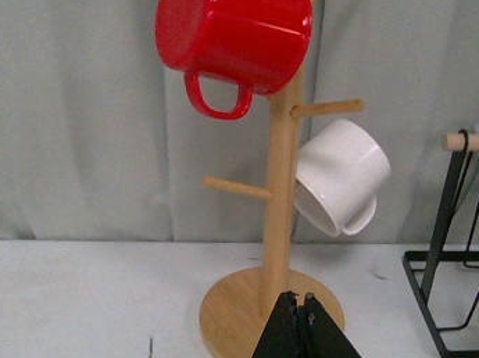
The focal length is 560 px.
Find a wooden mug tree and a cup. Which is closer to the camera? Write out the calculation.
Wooden mug tree: pixel (238, 304), depth ≈ 48.0 cm
Cup: pixel (342, 164), depth ≈ 40.7 cm
Comparison: 40.7 < 48.0
Answer: cup
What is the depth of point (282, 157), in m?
0.38
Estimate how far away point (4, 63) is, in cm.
42.9
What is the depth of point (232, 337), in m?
0.45
